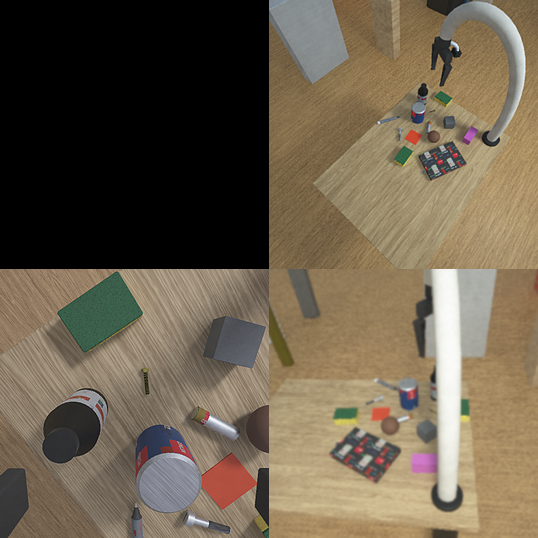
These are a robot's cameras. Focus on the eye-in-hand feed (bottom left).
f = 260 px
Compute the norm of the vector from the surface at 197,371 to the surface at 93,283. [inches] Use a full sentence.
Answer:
The surface at 197,371 and the surface at 93,283 sit about 27.2 in from each other.
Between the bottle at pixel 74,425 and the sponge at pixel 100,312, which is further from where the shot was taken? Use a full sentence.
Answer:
Between the bottle at pixel 74,425 and the sponge at pixel 100,312, the one that lies farther from the camera is the sponge.
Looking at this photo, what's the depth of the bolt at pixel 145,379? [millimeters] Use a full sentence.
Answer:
The bolt at pixel 145,379 lies at roughly 366 mm from the camera.
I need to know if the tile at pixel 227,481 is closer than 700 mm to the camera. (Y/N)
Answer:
Y
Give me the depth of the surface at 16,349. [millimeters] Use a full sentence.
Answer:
In this image, the depth of the surface at 16,349 is roughly 364 mm.
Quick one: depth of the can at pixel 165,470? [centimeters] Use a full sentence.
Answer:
The estimated depth of the can at pixel 165,470 from the camera is 28.4 cm.
